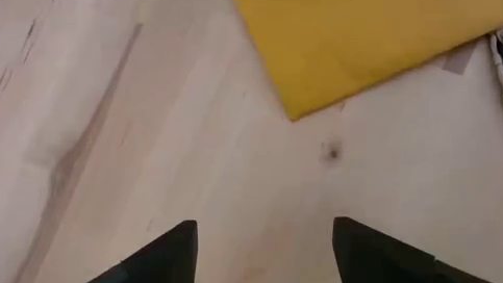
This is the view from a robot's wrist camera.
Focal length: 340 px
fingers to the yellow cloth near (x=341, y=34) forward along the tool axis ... 4in
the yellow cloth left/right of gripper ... right
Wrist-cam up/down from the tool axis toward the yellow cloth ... up
